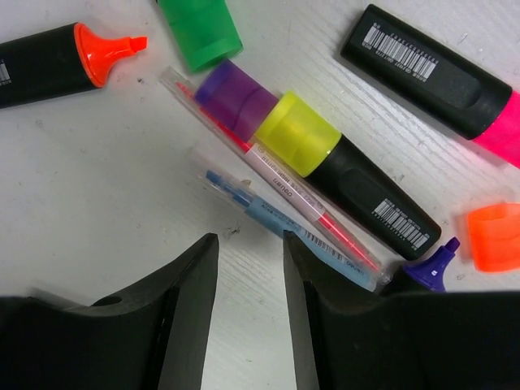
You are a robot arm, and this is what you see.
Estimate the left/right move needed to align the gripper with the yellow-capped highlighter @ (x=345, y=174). Right: 43 millimetres.
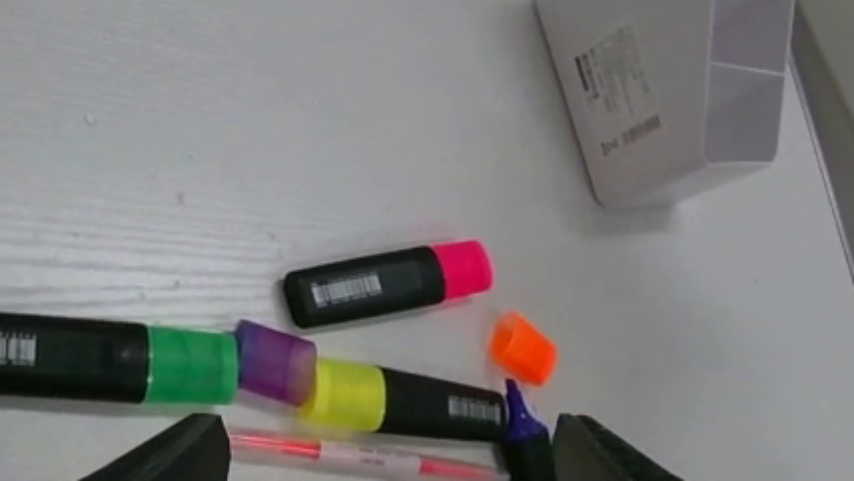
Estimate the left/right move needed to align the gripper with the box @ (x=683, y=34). Right: 144 millimetres.
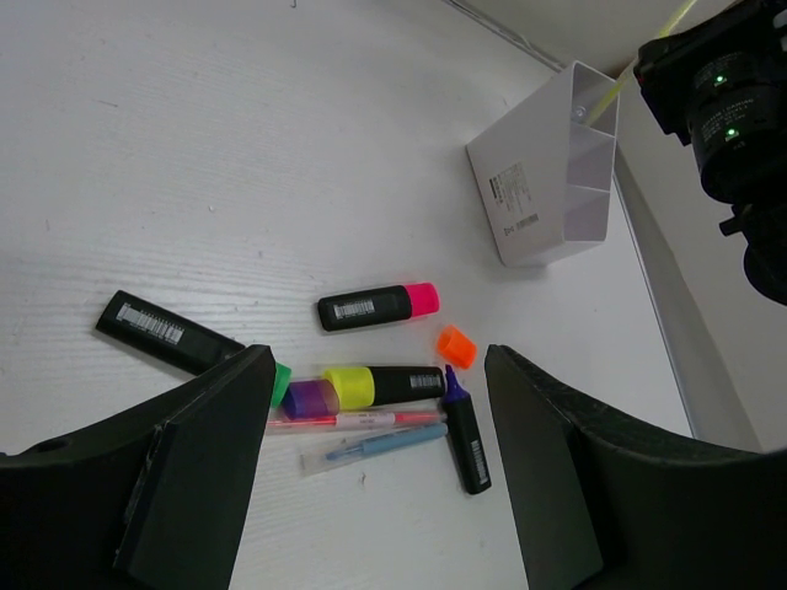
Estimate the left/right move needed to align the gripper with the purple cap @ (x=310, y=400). Left: 46 millimetres.
